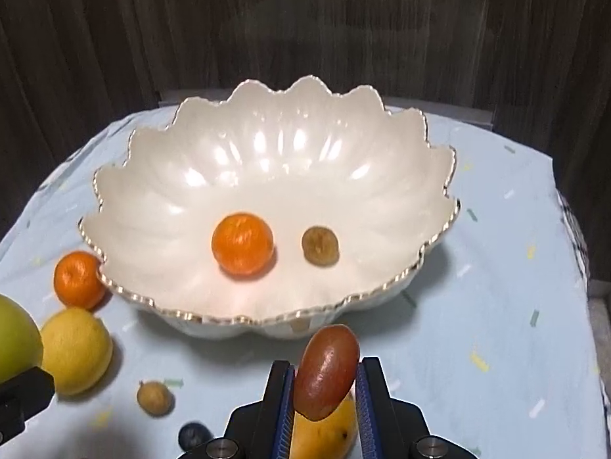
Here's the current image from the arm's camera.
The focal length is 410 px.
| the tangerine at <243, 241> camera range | 27.9 cm. |
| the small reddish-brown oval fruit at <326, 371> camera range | 11.4 cm. |
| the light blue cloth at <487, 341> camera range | 25.5 cm. |
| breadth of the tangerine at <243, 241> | 4.6 cm. |
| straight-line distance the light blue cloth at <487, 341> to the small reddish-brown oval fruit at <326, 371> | 18.1 cm. |
